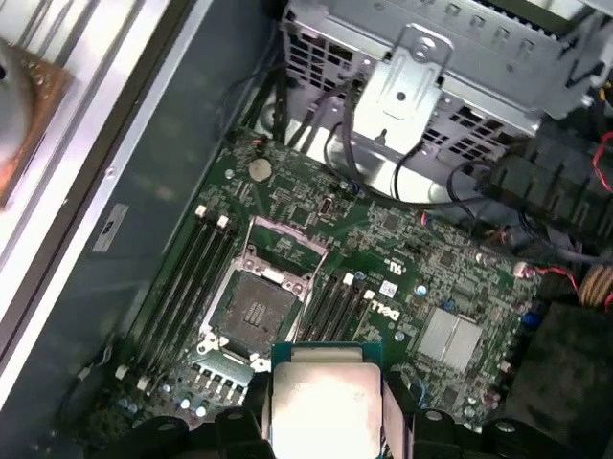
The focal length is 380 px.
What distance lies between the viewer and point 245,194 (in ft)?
1.095

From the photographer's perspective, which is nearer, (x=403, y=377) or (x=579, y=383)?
(x=579, y=383)

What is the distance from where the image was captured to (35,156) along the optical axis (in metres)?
0.351

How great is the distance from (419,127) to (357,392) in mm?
181

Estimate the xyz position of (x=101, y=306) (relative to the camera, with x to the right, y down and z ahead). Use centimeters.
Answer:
(-14.0, 4.9, 25.9)

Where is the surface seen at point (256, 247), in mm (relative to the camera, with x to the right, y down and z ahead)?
(-43, 11, 331)

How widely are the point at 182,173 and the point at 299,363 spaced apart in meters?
0.188

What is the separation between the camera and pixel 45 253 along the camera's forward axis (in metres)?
0.178

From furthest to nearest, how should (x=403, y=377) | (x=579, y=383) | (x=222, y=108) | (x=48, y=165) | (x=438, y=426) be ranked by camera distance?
(x=48, y=165) → (x=403, y=377) → (x=222, y=108) → (x=579, y=383) → (x=438, y=426)

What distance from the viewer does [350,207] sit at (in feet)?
1.098

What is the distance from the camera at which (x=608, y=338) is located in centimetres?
24.2

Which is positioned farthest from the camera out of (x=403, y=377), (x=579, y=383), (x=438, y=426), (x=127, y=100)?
(x=403, y=377)

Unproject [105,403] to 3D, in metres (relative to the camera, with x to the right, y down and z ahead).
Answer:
(-0.170, 0.144, 0.321)

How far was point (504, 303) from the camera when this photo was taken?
332 millimetres

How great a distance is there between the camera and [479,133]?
0.292 meters

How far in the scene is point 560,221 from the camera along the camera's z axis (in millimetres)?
268

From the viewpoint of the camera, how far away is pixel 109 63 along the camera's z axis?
1.169 feet

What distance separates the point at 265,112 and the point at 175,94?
0.533 ft

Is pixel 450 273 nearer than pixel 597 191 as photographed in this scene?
No

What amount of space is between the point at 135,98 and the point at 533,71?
0.255 metres

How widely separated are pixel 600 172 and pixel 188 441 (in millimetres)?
285

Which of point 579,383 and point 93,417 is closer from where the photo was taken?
point 579,383

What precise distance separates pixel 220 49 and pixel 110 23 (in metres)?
0.201
